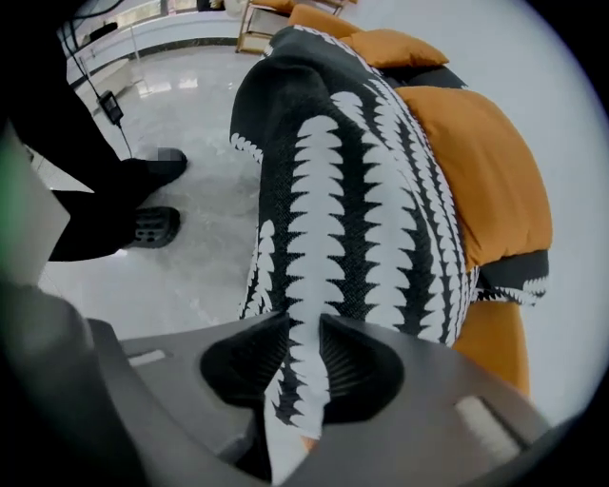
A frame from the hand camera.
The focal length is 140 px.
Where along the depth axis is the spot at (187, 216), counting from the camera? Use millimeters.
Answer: The depth is 389 mm.
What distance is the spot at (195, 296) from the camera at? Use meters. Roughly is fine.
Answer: Its depth is about 0.36 m.
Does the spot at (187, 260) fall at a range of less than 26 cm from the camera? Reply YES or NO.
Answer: NO
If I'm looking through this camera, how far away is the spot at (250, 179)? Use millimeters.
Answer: Roughly 485 mm.
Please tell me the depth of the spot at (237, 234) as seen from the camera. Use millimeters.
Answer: About 441 mm from the camera.
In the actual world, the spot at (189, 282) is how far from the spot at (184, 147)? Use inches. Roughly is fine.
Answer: Looks like 20 in.
